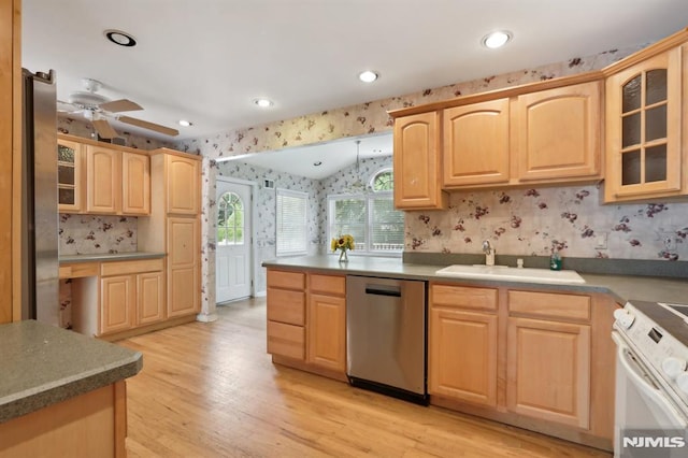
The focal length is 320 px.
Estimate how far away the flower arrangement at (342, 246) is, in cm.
303.4
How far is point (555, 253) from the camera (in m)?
2.37
